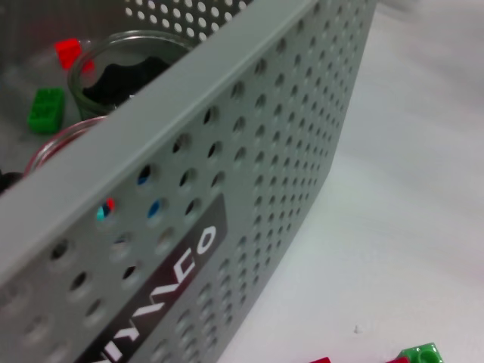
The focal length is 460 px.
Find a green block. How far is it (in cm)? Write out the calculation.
Pixel: (46, 115)
Opposite edges: (32, 107), (62, 113)
Size in the image = sqrt((62 - 32)**2 + (113 - 107)**2) = 31 px
Physical size ~ 1.9 cm
Depth = focal length * physical size / size in the image = 460 * 1.9 / 31 = 28.2 cm
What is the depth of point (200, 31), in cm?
29.9
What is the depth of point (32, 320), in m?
0.076
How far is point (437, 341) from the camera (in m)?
0.211
